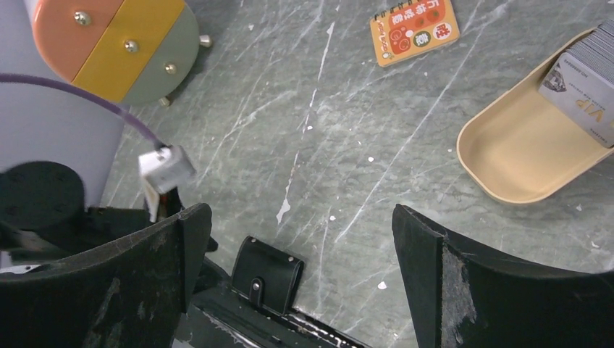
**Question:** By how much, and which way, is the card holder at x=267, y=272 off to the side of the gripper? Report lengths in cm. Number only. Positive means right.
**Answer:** -5.8

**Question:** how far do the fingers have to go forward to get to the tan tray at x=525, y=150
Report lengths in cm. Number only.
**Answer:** 15.2

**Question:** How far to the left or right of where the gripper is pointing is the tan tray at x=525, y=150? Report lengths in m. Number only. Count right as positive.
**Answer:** 0.233

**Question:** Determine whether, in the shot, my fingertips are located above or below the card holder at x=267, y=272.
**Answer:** above

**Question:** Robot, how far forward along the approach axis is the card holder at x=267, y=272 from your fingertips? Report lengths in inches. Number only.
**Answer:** 3.8

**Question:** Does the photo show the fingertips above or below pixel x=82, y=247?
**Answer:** above

